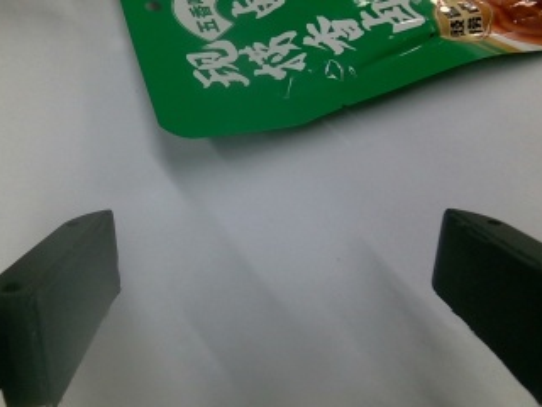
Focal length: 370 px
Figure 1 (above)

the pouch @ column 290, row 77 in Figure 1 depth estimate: 5.8in
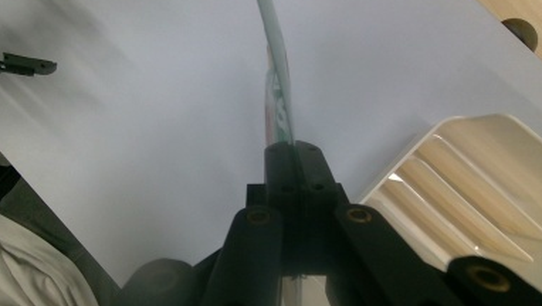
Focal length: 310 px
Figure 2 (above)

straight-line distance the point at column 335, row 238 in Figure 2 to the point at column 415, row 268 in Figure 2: 0.8in
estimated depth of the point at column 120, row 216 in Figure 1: 5.3in
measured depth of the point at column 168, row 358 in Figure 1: 4.4in
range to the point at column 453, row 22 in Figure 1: 6.4in
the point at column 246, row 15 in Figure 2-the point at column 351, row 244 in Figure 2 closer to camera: the point at column 351, row 244 in Figure 2
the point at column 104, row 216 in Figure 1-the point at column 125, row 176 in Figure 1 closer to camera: the point at column 104, row 216 in Figure 1
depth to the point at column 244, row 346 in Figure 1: 4.5in
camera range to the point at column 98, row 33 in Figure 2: 13.9in
